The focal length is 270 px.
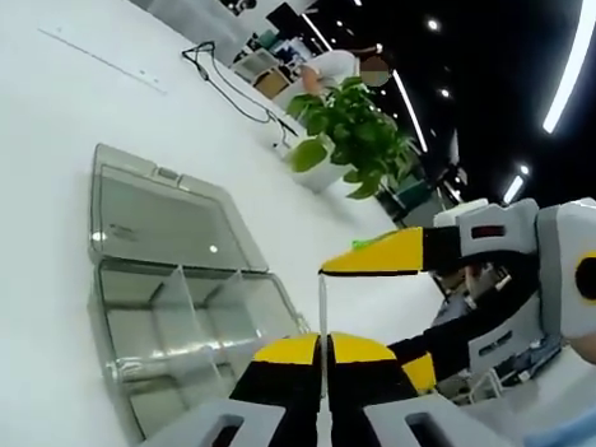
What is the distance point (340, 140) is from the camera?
0.602 m

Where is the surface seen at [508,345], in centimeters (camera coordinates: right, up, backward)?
(11.7, -7.2, -10.6)

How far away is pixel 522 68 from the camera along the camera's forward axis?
1914 millimetres

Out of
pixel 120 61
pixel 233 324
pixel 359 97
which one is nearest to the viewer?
pixel 233 324

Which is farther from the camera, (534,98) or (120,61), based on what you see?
(534,98)

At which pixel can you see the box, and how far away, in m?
(164, 294), 0.165 m

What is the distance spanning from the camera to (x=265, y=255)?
0.341 m

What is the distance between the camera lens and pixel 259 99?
3.224 ft

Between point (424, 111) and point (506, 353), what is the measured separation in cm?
571.0

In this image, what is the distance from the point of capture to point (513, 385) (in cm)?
170.4

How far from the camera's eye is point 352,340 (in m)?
0.097

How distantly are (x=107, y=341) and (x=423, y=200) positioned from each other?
2.202 m

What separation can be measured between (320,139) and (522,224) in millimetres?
544

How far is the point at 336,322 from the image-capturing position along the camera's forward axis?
1.175 ft

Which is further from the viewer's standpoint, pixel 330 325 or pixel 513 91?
pixel 513 91

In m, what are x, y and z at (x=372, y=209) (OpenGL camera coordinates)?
(0.406, 0.076, -1.431)

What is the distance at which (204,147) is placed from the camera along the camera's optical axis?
1.293 ft

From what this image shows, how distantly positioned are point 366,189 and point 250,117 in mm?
380
